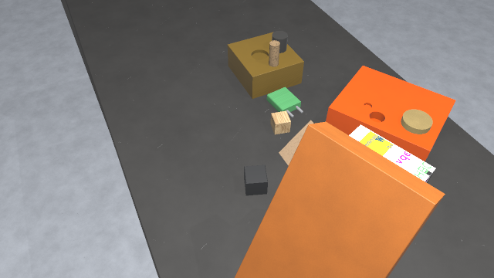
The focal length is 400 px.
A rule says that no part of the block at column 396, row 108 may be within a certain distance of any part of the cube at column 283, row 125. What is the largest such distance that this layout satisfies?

5.4 centimeters

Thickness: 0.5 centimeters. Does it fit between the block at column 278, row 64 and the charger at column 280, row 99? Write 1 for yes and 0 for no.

1

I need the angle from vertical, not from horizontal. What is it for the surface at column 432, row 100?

90 degrees

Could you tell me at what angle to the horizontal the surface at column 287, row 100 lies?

0 degrees

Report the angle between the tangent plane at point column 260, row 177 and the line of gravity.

90 degrees

